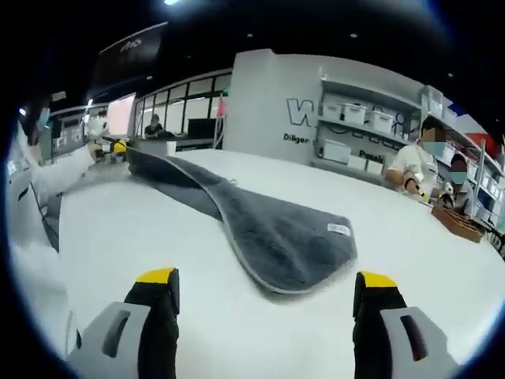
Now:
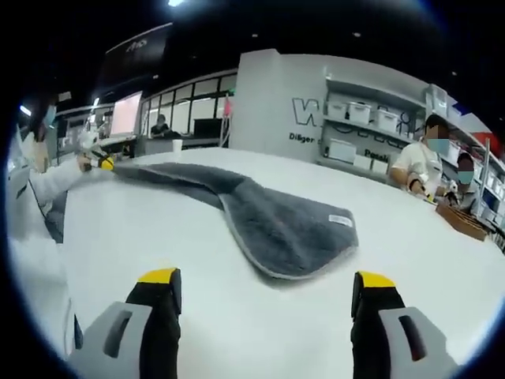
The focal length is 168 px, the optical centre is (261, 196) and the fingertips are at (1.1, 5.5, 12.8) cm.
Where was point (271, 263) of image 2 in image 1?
[271, 277]
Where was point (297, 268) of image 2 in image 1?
[297, 282]
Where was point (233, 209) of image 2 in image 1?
[231, 219]
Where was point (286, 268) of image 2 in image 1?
[285, 282]
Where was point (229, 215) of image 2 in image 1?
[227, 226]
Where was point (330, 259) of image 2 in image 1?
[329, 273]
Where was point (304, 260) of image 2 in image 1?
[304, 274]
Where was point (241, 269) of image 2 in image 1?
[240, 282]
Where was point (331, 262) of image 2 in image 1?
[330, 276]
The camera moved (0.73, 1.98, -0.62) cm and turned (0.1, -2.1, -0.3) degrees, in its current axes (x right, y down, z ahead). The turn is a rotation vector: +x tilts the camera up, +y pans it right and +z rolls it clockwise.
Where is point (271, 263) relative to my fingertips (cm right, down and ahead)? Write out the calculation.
Same point in image 1: (271, 277)
Lens distortion: too large to triangulate
Estimated depth ~ 19.2 cm
Right of the camera ~ 1.3 cm
Down from the camera ~ 8.1 cm
Offset = (right, down, depth) - fingertips = (1.3, 8.1, 19.2) - (1.1, 5.5, 12.8) = (0.2, 2.6, 6.4) cm
Is that point where the fingertips would close? no
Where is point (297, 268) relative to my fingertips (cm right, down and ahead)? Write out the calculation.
Same point in image 1: (297, 282)
Lens distortion: too large to triangulate
Estimated depth ~ 18.5 cm
Right of the camera ~ 4.4 cm
Down from the camera ~ 8.7 cm
Offset = (right, down, depth) - fingertips = (4.4, 8.7, 18.5) - (1.1, 5.5, 12.8) = (3.3, 3.2, 5.7) cm
Is that point where the fingertips would close? no
